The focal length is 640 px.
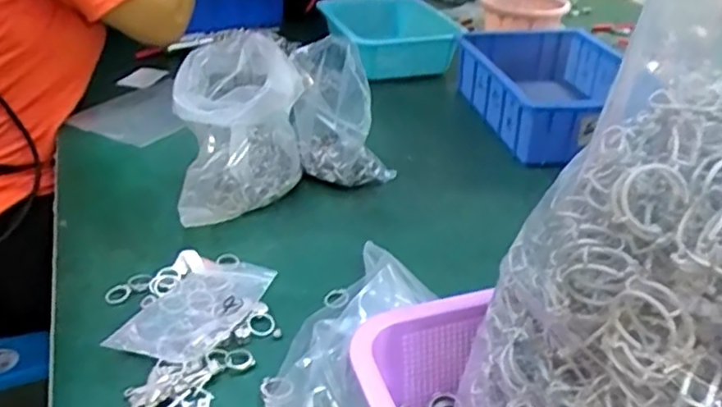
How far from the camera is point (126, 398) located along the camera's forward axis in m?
0.43

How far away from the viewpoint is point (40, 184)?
0.79 m

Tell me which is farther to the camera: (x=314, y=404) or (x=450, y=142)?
(x=450, y=142)

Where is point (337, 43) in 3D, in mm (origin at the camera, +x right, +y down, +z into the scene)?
(-25, -169, 670)

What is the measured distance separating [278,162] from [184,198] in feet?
0.42

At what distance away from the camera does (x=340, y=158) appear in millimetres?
689

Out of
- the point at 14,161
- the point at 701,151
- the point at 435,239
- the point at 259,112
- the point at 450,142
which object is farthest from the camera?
the point at 450,142

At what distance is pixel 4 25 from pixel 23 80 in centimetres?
7.4

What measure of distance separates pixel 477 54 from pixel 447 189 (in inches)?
9.92

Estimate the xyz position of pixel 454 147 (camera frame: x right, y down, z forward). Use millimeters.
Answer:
(140, -84, 949)

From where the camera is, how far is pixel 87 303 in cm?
51.8

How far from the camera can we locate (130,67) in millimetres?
976

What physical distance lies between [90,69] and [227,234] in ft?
1.55

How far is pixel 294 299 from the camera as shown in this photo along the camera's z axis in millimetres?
549

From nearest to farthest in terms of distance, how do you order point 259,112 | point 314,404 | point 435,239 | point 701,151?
point 701,151 < point 314,404 < point 259,112 < point 435,239

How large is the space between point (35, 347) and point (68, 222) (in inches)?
12.26

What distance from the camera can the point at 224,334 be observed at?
0.47 metres

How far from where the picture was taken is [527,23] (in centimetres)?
105.9

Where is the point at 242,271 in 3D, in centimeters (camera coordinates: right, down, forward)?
(-9.8, 5.6, 52.5)

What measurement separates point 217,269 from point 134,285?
6.8cm

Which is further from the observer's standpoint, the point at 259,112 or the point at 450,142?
the point at 450,142

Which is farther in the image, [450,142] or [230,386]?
[450,142]

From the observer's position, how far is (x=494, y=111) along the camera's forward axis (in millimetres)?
844
